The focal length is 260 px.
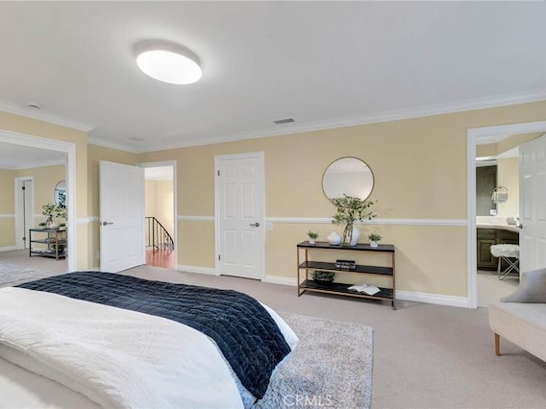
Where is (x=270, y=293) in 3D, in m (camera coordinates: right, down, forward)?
(-0.03, 1.26, 3.69)

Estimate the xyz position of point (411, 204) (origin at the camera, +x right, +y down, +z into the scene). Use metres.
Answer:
(1.81, -0.01, 3.40)

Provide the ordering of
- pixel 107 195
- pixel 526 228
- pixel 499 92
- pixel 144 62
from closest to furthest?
1. pixel 144 62
2. pixel 499 92
3. pixel 526 228
4. pixel 107 195

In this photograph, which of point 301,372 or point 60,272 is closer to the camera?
point 301,372

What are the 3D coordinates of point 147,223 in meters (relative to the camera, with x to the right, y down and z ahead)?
(-4.19, 0.63, 8.77)

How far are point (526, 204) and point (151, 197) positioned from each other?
953 centimetres

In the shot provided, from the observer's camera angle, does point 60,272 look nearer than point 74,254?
No

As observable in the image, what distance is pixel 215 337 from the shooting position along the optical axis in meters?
1.23

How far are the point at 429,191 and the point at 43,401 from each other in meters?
3.76

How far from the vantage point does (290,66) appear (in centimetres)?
229

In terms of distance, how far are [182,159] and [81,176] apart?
5.35 feet

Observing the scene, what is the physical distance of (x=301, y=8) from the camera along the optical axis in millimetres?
1607

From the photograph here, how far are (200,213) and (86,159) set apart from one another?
1932mm

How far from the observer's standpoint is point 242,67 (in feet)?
7.54

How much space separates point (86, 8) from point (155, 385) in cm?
207

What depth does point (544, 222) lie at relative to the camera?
3009mm

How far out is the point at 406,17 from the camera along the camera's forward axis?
1.69 meters

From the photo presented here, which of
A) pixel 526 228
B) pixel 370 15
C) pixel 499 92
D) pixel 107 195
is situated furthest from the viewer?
pixel 107 195

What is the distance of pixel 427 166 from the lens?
3.31 m

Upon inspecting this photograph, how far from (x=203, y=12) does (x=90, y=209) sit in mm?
4258

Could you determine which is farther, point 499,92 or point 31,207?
point 31,207

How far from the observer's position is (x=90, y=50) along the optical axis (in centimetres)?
202

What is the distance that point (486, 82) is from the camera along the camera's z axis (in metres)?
2.59
